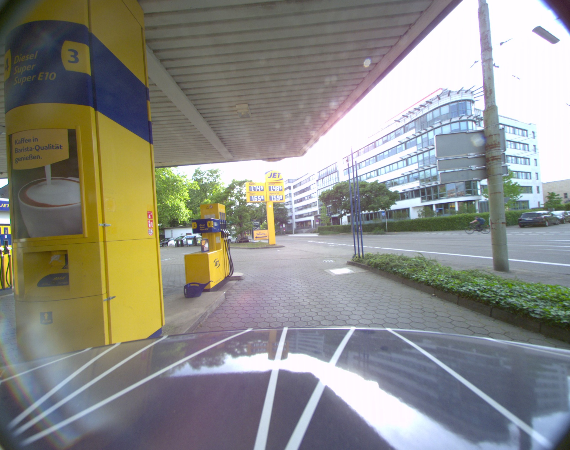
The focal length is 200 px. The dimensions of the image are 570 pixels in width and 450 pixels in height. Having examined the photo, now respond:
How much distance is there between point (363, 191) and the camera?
3040cm

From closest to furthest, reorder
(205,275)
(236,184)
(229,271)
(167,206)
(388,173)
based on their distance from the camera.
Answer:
(205,275) → (229,271) → (236,184) → (167,206) → (388,173)

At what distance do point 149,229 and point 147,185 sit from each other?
0.57 m

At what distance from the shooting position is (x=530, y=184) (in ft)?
144

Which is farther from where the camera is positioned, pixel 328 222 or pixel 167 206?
pixel 328 222

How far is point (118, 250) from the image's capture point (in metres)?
2.18

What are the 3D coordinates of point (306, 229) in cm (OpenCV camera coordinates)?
(665, 85, 6678)

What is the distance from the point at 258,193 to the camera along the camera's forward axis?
20.5m

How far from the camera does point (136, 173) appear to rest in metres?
2.52

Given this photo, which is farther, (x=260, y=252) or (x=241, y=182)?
(x=241, y=182)

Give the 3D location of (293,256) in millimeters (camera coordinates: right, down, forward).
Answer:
(470, 1929, 13260)

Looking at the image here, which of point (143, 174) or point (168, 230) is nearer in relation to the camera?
point (143, 174)

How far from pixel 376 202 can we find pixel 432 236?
405 inches

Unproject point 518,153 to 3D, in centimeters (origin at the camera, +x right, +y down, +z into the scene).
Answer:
(4898, -1554, 4220)

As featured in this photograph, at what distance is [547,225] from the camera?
20512mm

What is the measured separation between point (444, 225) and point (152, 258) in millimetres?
31225

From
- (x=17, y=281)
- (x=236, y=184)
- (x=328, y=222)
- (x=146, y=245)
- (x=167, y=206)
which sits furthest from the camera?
(x=328, y=222)

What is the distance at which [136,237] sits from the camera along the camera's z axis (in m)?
2.44

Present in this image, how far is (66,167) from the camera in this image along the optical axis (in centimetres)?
179

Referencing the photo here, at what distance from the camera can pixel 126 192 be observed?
234cm

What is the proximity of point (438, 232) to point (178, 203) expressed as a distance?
40.5 metres

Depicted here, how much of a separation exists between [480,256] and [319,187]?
56.8 m

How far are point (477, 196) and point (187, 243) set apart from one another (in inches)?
1753
